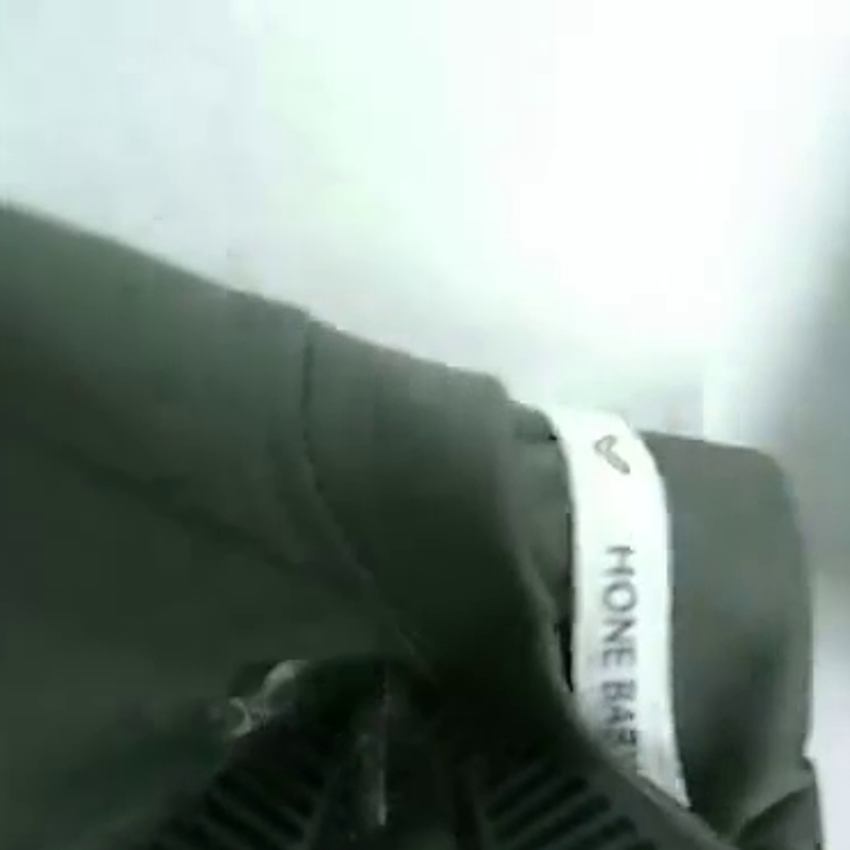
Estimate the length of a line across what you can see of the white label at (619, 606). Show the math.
True span: about 1.1 cm
Opposite edges: (573, 611), (671, 601)
Span in pixels = sqrt((671 - 573)^2 + (611 - 601)^2) = 99 px
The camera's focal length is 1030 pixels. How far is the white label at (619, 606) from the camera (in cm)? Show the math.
Distance from the camera = focal length * true span / span in pixels = 1030 * 1.1 / 99 = 11.4 cm
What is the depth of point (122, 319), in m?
0.11
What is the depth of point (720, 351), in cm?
12.0
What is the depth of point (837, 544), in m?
0.13
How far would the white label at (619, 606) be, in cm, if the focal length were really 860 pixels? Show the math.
Distance from the camera = focal length * true span / span in pixels = 860 * 1.1 / 99 = 9.6 cm
